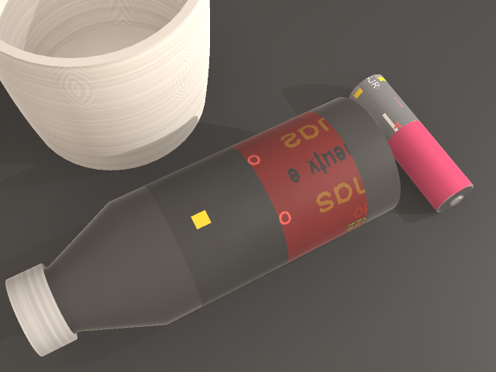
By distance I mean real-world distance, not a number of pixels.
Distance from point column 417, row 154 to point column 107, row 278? 14 cm
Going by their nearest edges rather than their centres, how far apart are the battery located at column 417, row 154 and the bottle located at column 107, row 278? 2 cm
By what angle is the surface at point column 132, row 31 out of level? 0 degrees
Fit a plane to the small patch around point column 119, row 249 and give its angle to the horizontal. 23 degrees
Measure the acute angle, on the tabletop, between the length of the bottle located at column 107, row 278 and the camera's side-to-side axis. 28 degrees
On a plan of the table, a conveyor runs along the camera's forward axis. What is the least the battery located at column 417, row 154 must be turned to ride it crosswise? 59 degrees
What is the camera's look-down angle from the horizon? 63 degrees
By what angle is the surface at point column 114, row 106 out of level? 88 degrees
